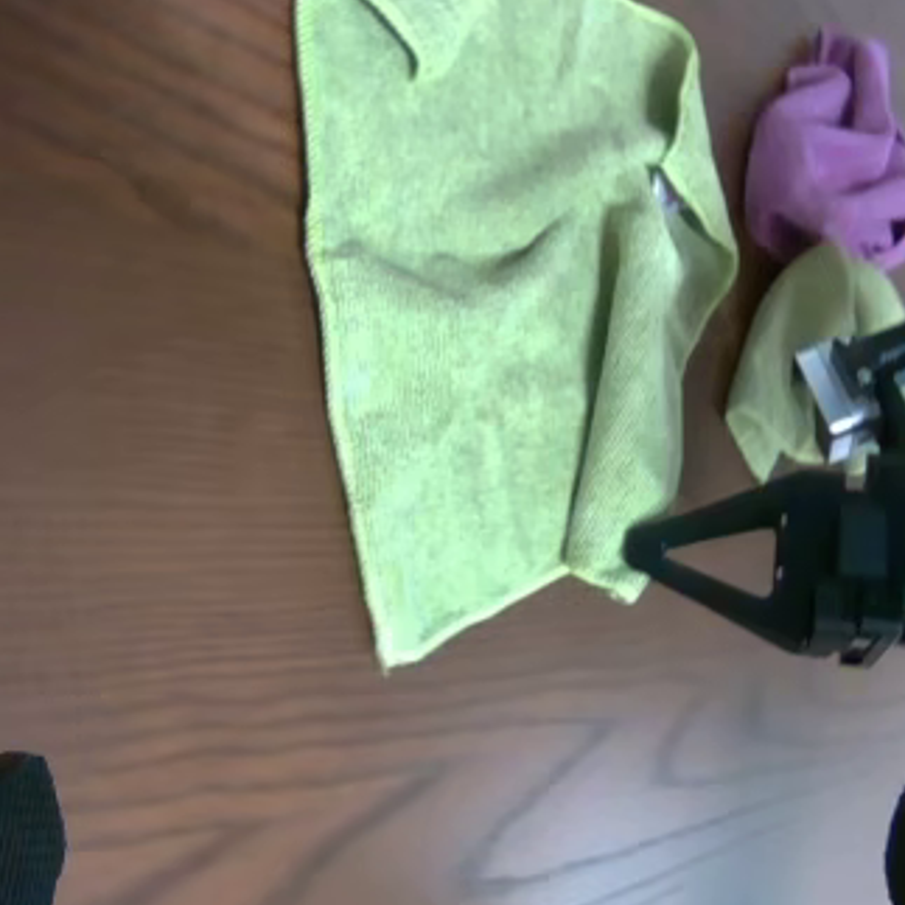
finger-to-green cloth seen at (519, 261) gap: 30.1 cm
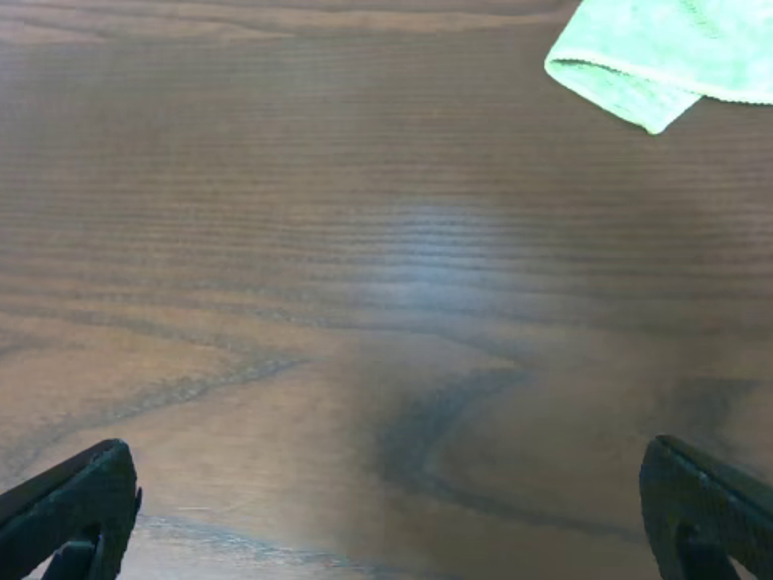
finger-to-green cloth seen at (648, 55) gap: 23.9 cm
